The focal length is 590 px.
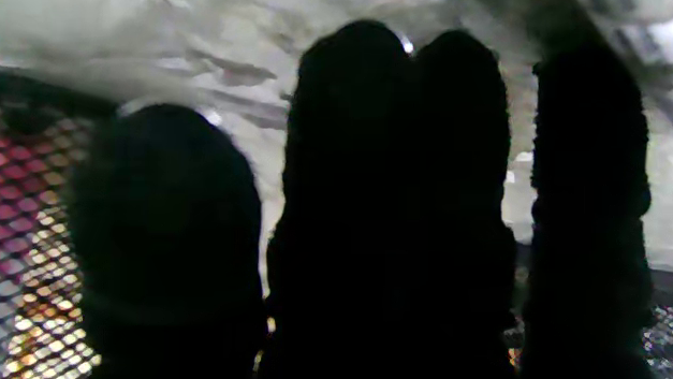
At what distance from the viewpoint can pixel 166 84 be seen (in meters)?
0.112

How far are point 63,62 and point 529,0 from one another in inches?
3.08

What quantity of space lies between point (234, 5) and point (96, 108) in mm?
51

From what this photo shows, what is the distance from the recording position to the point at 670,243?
0.229m

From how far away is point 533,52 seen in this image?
0.091 metres

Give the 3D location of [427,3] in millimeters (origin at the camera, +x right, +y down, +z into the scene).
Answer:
(13, -27, 82)

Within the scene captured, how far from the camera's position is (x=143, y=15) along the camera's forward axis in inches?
3.58

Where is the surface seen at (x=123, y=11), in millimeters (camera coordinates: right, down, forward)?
(-30, -26, 90)

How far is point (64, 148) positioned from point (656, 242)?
214mm

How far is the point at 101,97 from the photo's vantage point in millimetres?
119

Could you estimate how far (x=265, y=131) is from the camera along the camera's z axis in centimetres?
13.1

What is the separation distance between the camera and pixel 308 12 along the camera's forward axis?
0.282ft

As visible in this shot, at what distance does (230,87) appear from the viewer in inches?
4.38

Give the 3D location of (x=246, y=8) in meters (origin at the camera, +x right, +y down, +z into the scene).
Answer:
(-0.013, -0.027, 0.087)

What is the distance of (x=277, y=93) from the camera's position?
11.3cm
